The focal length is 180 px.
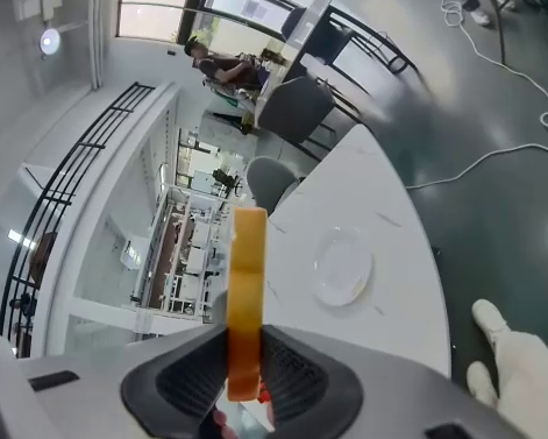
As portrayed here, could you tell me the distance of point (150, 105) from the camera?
2.976 meters

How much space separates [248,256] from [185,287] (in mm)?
2432

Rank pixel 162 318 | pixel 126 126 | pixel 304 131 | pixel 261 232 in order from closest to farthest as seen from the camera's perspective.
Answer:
pixel 261 232 → pixel 304 131 → pixel 162 318 → pixel 126 126

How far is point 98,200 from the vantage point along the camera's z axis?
174.8 centimetres

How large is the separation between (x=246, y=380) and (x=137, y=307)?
2.332m

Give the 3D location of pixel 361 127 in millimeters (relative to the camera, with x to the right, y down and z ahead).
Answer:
(198, -205, 365)

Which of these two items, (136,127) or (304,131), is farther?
(136,127)

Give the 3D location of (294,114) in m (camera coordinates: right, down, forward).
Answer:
(0.147, -0.661, 1.053)

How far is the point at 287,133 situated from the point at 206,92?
4267 millimetres

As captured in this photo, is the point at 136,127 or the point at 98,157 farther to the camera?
the point at 136,127

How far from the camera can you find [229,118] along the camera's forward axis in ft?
14.328

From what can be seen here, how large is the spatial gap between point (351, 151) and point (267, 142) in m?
4.010

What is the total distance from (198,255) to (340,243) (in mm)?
2309

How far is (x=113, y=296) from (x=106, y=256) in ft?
3.517

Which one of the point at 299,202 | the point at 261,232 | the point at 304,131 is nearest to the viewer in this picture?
the point at 261,232

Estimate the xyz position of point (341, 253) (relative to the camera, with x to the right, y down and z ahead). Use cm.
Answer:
(13.1, 6.2, 33.0)

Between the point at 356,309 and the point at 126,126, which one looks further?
the point at 126,126

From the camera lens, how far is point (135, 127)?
2.596m

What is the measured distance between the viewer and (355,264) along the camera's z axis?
295 mm

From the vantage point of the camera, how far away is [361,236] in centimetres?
30.2

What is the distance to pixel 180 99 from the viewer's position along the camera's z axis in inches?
156.12

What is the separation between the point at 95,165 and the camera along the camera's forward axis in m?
1.871

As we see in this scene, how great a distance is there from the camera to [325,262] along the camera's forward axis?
1.178 feet
